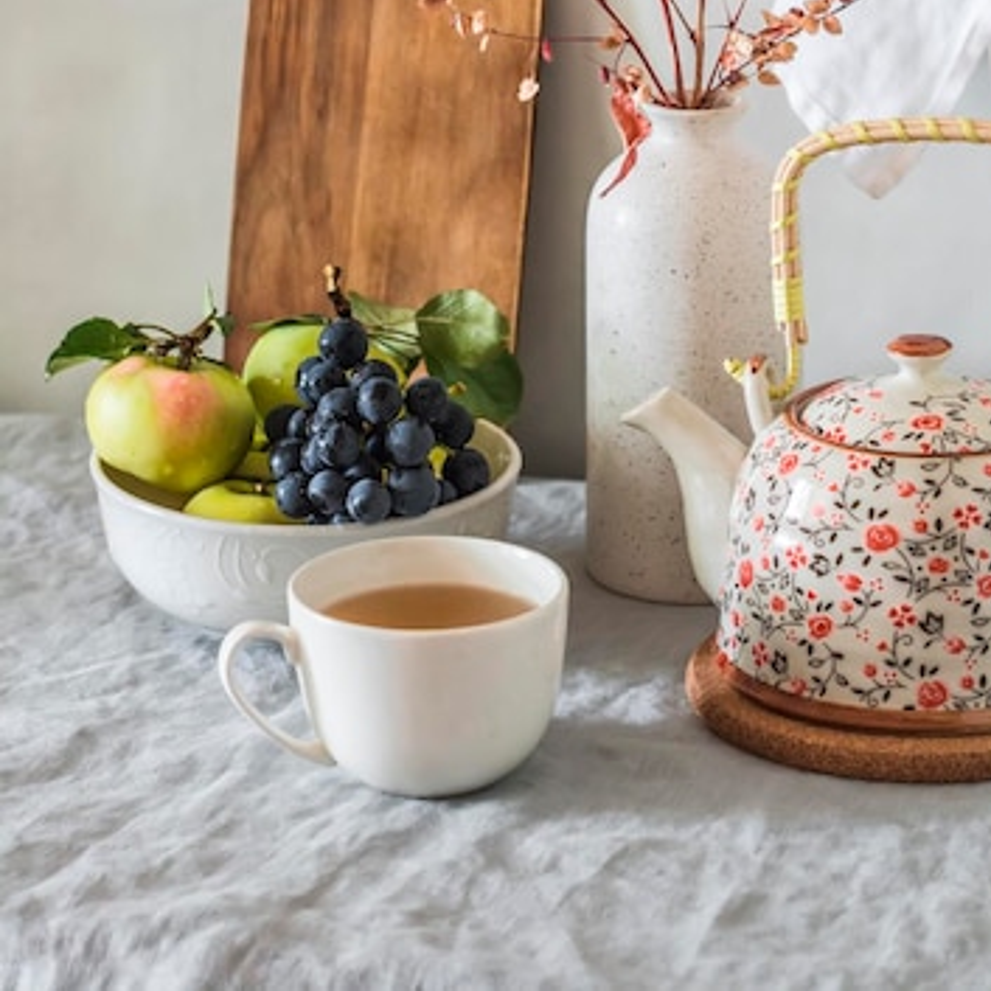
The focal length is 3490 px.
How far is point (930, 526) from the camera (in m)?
1.182
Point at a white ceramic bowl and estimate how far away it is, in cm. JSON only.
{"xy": [259, 551], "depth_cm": 127.1}
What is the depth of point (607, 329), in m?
1.360
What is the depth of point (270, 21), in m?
1.525
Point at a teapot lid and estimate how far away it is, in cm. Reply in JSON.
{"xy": [922, 408], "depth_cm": 121.3}
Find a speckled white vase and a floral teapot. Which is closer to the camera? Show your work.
Speckled white vase: pixel (669, 329), depth ≈ 134.3 cm
Floral teapot: pixel (902, 512), depth ≈ 118.5 cm
Compare the depths: 118.5 < 134.3
Answer: floral teapot
